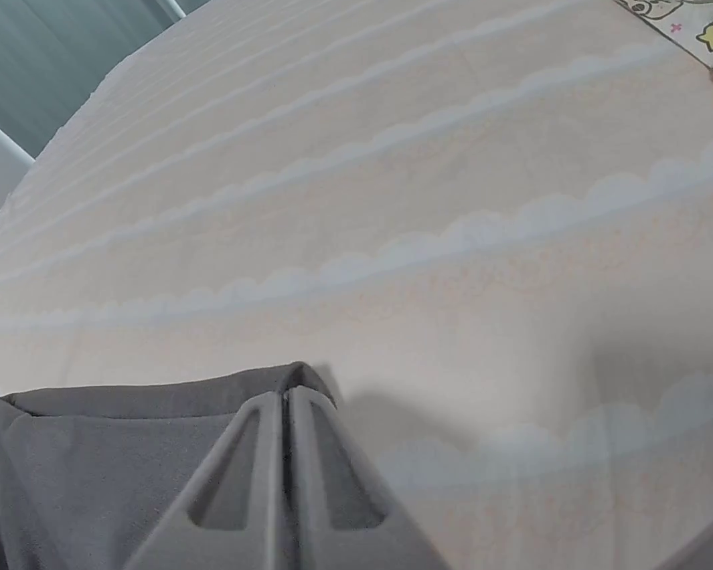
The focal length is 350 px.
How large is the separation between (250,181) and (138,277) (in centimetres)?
10.1

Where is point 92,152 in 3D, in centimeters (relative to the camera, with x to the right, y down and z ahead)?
(-41.9, -20.2, 42.1)

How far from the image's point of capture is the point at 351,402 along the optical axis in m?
0.125

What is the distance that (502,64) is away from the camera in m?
0.173

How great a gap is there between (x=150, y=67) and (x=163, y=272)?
0.696 meters

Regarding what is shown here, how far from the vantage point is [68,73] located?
3.779 feet

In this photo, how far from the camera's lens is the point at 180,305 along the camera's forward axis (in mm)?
178

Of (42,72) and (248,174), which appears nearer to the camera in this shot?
(248,174)

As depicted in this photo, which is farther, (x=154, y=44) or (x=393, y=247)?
(x=154, y=44)

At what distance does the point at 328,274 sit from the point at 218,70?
0.363 meters

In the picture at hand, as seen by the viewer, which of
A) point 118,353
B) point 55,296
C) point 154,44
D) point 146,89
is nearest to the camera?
point 118,353

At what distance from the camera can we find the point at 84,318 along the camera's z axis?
0.207 m

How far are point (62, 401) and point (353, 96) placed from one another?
27.2 centimetres

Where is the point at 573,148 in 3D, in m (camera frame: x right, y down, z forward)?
(0.096, -0.053, 0.135)

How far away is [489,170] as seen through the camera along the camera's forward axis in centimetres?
14.7

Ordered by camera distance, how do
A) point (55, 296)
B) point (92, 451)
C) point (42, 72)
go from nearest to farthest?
point (92, 451) → point (55, 296) → point (42, 72)

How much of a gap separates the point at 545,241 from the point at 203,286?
16.2 cm

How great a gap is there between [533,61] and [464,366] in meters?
0.168

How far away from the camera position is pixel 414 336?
128 millimetres

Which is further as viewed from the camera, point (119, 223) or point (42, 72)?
point (42, 72)

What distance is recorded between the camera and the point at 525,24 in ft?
0.597

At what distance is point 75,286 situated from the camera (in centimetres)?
23.3

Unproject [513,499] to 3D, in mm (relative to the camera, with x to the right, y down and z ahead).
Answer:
(47, 63, 95)
